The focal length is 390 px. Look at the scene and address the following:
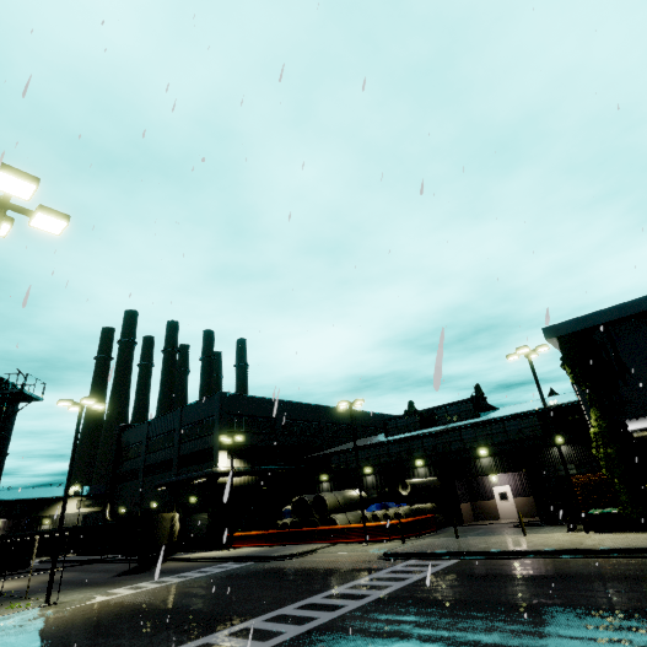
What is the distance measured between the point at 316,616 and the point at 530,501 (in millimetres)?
25688

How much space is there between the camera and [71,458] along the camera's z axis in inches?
913

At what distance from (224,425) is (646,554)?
36.4 meters

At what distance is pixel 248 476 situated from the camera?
142ft

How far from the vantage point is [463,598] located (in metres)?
12.6

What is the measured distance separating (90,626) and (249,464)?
1129 inches

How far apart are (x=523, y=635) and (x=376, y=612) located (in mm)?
4818

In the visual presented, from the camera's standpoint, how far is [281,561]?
2632cm

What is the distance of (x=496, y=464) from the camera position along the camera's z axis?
31918 mm

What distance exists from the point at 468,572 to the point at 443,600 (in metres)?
4.21

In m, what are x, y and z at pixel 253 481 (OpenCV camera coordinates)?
(-7.42, 17.21, 43.60)

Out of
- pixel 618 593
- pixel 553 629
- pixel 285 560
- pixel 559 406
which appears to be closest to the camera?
pixel 553 629

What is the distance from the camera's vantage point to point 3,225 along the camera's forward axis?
9.64 meters

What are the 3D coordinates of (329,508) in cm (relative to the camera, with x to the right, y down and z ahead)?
(62, 1561, 3355)

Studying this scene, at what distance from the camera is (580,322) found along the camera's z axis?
69.7 feet

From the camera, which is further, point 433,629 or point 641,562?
point 641,562

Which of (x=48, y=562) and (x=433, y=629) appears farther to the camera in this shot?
(x=48, y=562)

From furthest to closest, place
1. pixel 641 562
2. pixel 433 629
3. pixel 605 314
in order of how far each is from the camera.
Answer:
pixel 605 314 → pixel 641 562 → pixel 433 629

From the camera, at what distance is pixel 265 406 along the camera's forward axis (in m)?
48.3

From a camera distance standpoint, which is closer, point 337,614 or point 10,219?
point 10,219

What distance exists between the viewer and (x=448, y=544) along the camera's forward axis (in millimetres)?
22280

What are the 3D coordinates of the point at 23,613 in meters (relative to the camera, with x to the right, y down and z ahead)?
(-13.80, 13.44, 19.44)

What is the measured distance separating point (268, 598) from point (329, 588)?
2477 mm
